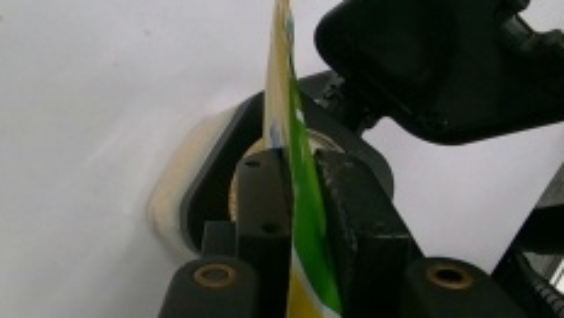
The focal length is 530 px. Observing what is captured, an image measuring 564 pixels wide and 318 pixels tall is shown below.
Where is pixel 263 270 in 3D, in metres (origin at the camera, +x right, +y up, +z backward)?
(-0.003, -0.018, -0.083)

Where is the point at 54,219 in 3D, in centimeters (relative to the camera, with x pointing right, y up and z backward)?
(-10.6, -2.8, -23.8)

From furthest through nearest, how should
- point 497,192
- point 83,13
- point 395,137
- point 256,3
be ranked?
point 497,192 → point 395,137 → point 256,3 → point 83,13

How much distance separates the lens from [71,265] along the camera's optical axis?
240 mm

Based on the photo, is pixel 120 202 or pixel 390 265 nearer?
pixel 390 265

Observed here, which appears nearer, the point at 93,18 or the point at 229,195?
the point at 229,195

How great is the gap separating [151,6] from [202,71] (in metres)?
0.041

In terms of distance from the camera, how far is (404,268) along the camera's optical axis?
0.255 ft

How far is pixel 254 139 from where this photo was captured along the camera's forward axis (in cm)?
19.7

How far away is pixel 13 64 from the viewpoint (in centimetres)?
23.5

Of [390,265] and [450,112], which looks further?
[450,112]

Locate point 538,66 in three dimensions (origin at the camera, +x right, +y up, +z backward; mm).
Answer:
(74, 27, -160)

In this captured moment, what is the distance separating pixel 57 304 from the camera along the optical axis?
23.6 cm

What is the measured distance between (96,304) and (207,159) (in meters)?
0.102

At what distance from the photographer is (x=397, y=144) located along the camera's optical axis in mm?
325

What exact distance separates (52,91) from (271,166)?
0.560ft

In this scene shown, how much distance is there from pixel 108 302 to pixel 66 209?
49 mm

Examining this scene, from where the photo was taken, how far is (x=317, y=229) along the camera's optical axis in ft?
0.304

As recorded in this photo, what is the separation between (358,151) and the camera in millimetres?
215

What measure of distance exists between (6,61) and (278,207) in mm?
196

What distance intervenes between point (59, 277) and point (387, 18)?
18.2 centimetres

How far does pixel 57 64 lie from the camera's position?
0.243m

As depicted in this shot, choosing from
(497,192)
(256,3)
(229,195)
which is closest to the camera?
(229,195)
